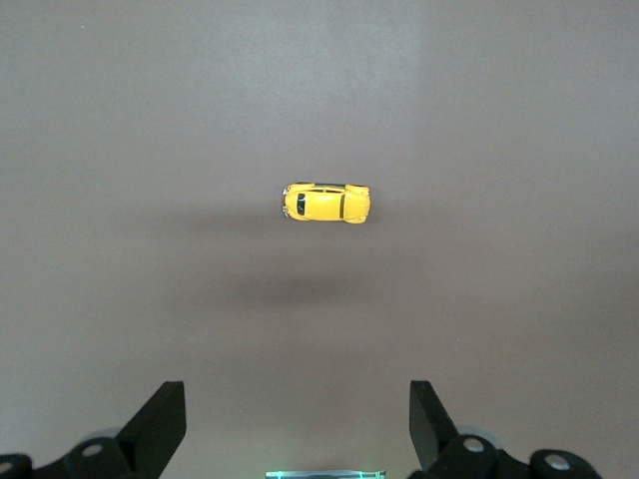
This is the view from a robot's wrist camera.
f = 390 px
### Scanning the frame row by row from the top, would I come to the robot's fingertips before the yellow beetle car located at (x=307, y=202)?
No.

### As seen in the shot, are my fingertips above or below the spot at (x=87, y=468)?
Above.

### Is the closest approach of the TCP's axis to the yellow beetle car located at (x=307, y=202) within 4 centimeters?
No.

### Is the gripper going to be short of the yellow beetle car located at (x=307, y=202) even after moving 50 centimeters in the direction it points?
No.

